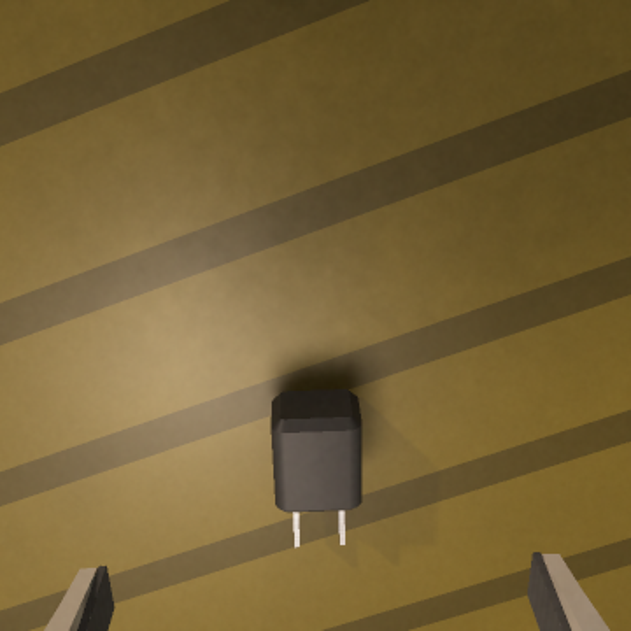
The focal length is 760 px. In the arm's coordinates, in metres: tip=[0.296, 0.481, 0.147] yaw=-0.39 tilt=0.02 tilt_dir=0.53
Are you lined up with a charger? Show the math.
Charger: at (318, 453)
Where the gripper would land: (314, 435)
Gap right in the image ≈ 0.000 m
Gap up in the image ≈ -0.005 m
Image right, in the arm's axes = (cos(yaw), sin(yaw)) = (cos(-0.39), sin(-0.39)) = (0.925, -0.380)
Image up, in the arm's axes = (-sin(yaw), cos(yaw)) = (0.380, 0.925)
Move = gap right × image right + gap up × image up = 0.000 × (0.925, -0.380) + (-0.005) × (0.380, 0.925) = (-0.002, -0.005) m
Target = tip + move = (0.296, 0.481) + (-0.002, -0.005) = (0.294, 0.476) m
Distance to move = √((-0.002)² + (-0.005)²) = 0.005 m
Lined up (within 0.02 m)? 0.005 < 0.02, so yes
